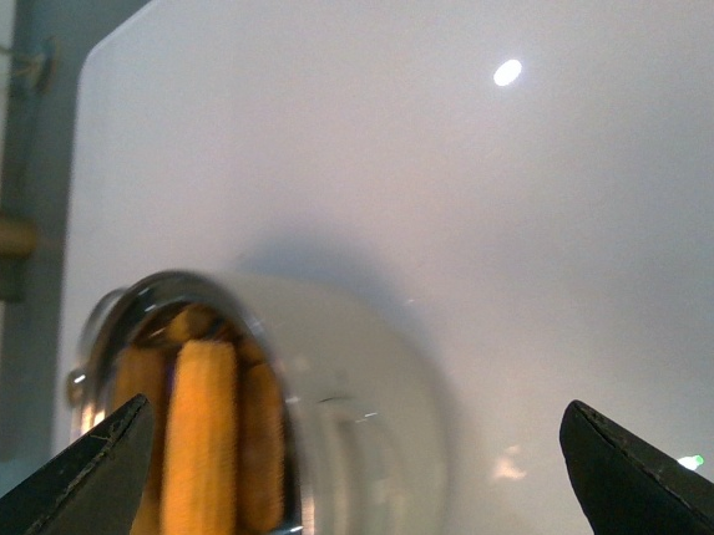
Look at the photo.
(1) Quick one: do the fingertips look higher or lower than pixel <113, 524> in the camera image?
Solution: In the camera image, the fingertips appear higher than pixel <113, 524>.
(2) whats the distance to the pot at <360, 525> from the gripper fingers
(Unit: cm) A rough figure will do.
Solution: My estimate: 14 centimetres.
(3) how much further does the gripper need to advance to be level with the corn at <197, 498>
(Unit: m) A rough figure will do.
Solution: About 0.14 metres along the axis.
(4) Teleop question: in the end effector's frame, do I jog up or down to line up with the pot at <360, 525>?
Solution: Go down.
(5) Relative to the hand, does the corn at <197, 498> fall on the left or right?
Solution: Should be left.
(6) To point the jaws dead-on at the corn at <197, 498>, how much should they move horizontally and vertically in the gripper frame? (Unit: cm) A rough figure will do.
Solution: It's 8 centimetres left and 20 centimetres down.
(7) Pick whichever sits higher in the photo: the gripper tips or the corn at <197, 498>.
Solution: In the photo, the gripper tips appear higher than the corn at <197, 498>.
